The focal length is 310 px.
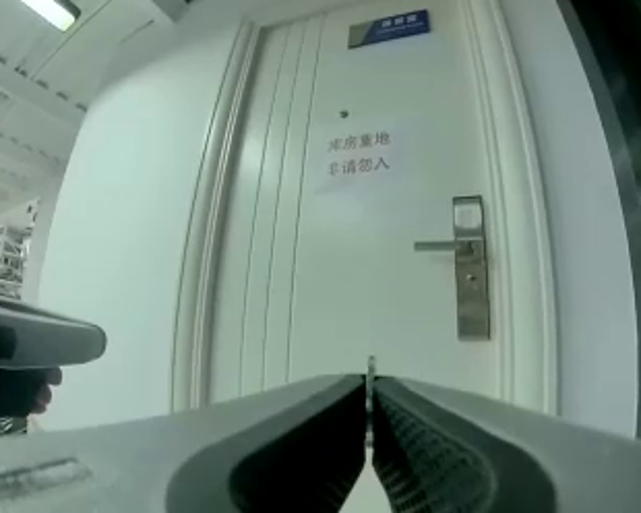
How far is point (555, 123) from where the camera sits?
0.582m

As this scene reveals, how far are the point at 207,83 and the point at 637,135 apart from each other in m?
1.486

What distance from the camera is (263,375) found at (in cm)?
87.8

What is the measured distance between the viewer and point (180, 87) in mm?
1304

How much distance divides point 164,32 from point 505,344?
2344 mm

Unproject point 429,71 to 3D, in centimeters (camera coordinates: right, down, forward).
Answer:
(31.0, -54.7, 79.0)

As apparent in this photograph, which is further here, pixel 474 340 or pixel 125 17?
pixel 125 17

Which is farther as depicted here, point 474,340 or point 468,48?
point 468,48

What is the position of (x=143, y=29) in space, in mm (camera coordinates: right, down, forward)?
(-1343, -1566, 1817)

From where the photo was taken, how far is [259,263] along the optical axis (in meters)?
0.946

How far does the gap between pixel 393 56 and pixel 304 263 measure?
2.311 feet

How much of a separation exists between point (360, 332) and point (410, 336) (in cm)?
12.4

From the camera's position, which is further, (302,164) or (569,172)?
(302,164)

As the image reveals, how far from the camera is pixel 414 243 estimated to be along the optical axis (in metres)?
0.677

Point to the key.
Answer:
(373, 367)

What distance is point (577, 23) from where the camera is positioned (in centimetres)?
51.4

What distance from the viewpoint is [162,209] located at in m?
1.147

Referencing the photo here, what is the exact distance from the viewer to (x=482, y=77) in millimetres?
681
